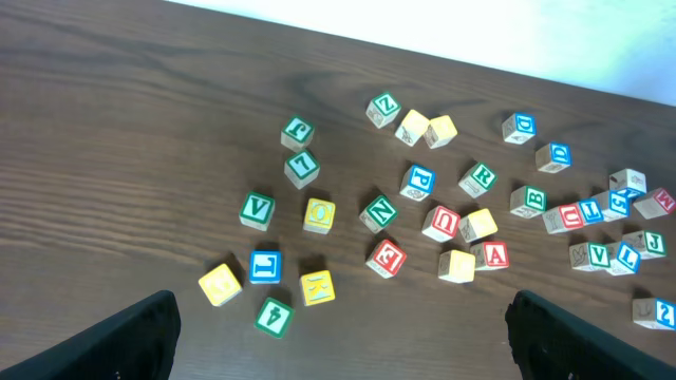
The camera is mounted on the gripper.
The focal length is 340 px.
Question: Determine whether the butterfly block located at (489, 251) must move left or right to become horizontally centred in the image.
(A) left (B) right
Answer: (A) left

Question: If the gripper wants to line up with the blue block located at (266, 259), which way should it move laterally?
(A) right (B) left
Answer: (B) left

